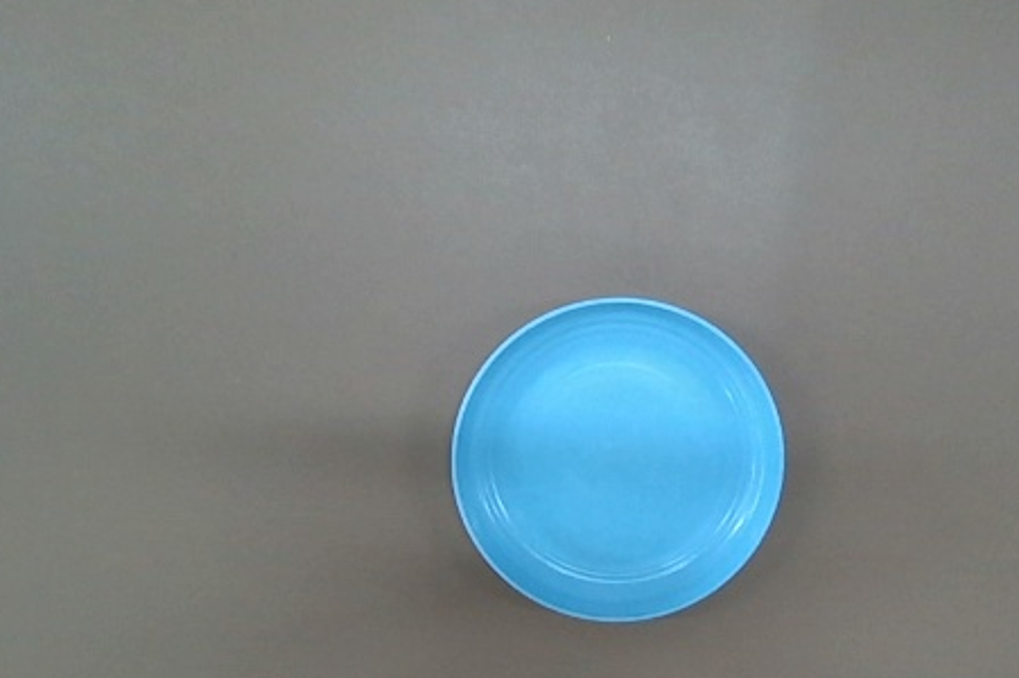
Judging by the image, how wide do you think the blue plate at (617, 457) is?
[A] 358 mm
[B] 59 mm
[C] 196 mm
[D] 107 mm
[C]
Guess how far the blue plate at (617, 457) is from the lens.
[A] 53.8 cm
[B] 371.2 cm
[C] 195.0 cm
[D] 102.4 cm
[A]
